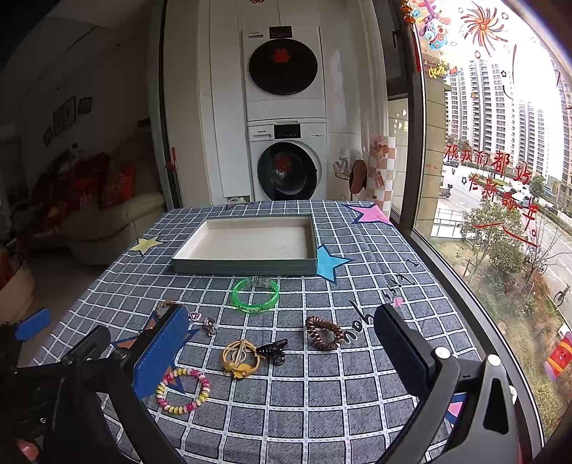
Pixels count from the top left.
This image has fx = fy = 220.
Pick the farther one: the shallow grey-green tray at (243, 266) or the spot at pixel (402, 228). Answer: The spot at pixel (402, 228).
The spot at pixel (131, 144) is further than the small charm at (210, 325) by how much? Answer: Looks like 1.30 m.
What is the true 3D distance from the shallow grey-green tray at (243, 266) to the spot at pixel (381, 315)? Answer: It's about 0.32 m.
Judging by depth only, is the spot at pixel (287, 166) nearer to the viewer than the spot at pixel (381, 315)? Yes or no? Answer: no
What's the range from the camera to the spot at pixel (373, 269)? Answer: Approximately 0.39 m.
